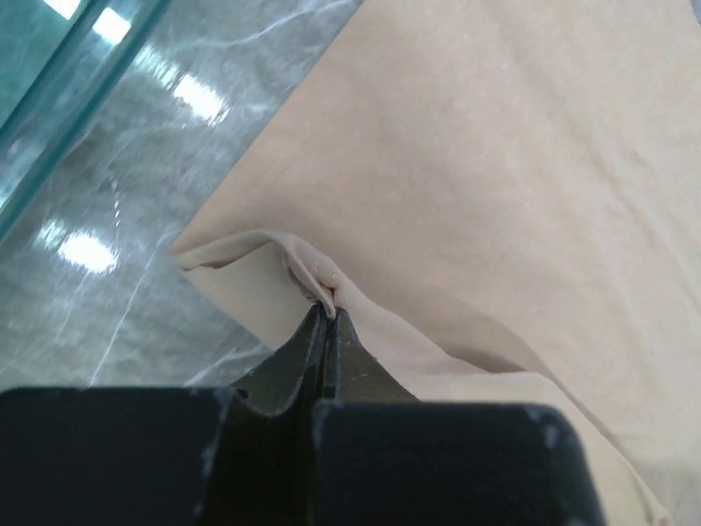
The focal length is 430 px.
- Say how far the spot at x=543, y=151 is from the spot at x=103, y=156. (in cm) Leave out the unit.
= 25.0
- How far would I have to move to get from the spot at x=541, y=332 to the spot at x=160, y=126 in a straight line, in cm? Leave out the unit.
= 28.1
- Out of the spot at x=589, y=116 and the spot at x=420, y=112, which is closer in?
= spot at x=420, y=112
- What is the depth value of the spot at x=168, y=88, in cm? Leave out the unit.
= 19.4
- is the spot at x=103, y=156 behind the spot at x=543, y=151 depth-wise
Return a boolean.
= false
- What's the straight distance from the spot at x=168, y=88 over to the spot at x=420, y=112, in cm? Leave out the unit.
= 13.0
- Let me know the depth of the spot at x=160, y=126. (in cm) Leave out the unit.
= 19.6
